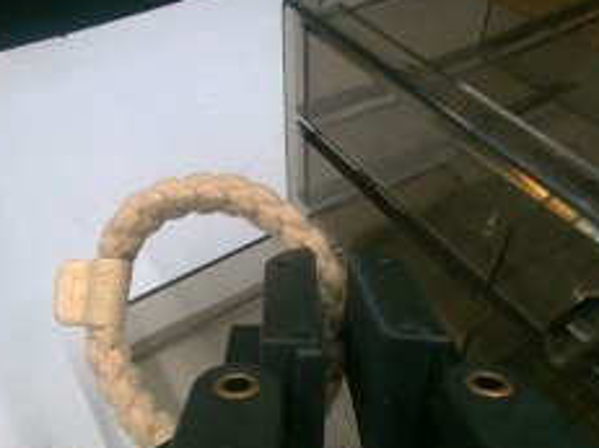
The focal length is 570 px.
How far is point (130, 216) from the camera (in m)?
0.096
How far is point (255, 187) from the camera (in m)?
0.094
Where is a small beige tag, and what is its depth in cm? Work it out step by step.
Position in the image: (97, 280)
Endpoints: (58, 293), (128, 293)
Size in pixels = 128 − 58 = 70 px
True size ≈ 1.2 cm
Distance = focal length × true size / size in pixels = 570 × 1.2 / 70 = 9.8 cm
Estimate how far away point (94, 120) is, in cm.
29.9
